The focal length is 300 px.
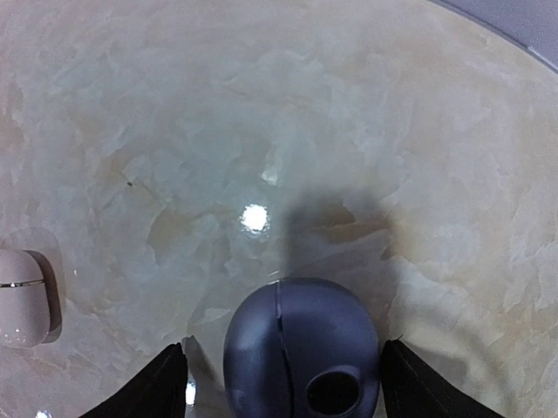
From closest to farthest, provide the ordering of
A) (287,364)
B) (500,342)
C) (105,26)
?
1. (287,364)
2. (500,342)
3. (105,26)

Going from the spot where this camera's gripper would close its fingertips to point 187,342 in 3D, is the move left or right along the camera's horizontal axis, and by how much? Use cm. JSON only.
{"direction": "left", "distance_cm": 3.6}

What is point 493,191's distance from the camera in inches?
3.93

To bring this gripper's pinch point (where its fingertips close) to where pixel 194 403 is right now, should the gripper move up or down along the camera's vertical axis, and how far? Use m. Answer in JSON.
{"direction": "down", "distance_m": 0.025}

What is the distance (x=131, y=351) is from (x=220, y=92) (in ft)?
0.360

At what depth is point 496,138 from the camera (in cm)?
10.2

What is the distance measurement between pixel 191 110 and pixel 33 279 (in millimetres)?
98

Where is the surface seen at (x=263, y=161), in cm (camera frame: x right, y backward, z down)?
(-0.6, -10.5, -1.6)

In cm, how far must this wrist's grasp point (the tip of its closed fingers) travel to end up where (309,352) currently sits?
2.7

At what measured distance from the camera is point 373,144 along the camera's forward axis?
104 mm

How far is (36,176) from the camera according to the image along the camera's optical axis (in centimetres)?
11.0

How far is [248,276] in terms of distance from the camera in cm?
10.1

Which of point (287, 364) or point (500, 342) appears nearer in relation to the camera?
point (287, 364)

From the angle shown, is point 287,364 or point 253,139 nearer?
point 287,364

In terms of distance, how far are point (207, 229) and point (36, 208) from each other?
0.298 feet

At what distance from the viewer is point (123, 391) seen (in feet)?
0.197

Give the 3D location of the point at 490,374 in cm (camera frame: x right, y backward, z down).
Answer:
(9.1, -9.2, 7.2)

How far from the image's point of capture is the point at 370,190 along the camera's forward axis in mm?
102

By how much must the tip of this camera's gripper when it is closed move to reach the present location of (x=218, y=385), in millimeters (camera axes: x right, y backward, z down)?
(-25, -5, 15)

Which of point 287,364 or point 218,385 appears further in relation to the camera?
point 218,385

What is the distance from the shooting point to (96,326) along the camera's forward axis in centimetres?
10.2

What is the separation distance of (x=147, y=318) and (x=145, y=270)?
0.019 metres

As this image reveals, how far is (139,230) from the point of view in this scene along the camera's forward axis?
0.344 feet

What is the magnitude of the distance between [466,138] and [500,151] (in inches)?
0.75

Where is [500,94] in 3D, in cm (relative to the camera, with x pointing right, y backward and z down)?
(10.0, -10.3, -5.2)

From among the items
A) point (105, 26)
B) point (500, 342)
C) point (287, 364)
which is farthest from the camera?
point (105, 26)

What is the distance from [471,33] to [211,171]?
0.454 ft
